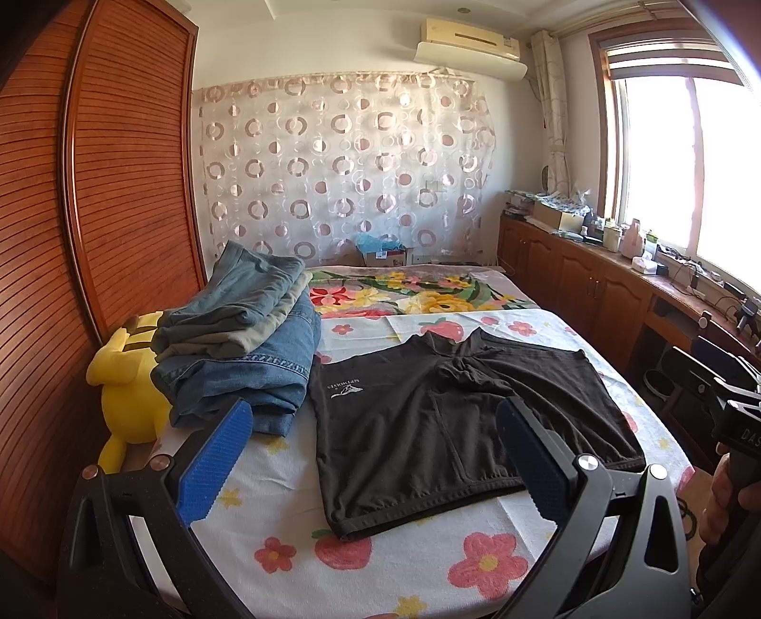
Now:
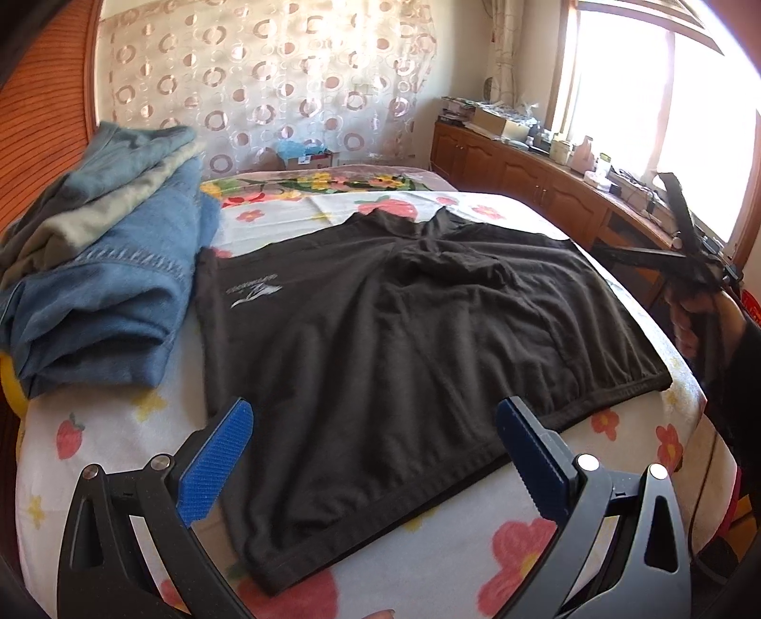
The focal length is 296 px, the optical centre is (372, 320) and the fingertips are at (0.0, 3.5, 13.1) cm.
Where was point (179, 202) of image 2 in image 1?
[304, 327]
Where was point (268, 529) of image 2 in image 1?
[345, 509]
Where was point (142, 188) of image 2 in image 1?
[280, 316]
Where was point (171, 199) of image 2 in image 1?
[299, 326]
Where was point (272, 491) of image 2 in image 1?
[351, 492]
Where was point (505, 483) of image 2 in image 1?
[479, 511]
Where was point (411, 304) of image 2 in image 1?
[442, 405]
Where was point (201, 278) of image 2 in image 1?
[312, 375]
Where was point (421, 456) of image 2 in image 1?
[430, 486]
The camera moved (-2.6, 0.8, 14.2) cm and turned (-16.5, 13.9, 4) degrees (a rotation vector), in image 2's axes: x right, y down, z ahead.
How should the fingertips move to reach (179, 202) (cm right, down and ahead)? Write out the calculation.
Match in image 1: (304, 327)
Lens distortion: too large to triangulate
Estimated depth ≈ 17.2 cm
Right of the camera ≈ -14.4 cm
Down from the camera ≈ -8.8 cm
From the fingertips = (right, down, depth) - fingertips = (-14.4, -8.8, 17.2) - (0.0, 3.5, 13.1) = (-14.4, -12.3, 4.1) cm
Between the fingers? no
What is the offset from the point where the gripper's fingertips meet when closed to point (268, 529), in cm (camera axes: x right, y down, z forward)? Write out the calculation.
Match in image 1: (345, 509)
Lens distortion: significant, but it mostly cancels in the depth
Without the rotation = (345, 509) rotated by (16.5, -13.9, -4) degrees = (287, 414)
Shift in y = 414 - 529 = -115 px
Pixels from centre = 414 - 320 = 94 px
Depth = (focal length * move down - pixels from centre * move ahead) / shift = (296 * 0.8 - 94 * 14.2) / (-115) = (236.8 - 1334.8) / (-115) = -1098 / (-115) = 9.5 cm
Right of the camera ≈ -4.3 cm
Down from the camera ≈ 8.6 cm
From the fingertips = (right, down, depth) - fingertips = (-4.3, 8.6, 9.5) - (0.0, 3.5, 13.1) = (-4.3, 5.1, -3.6) cm
Between the fingers? no
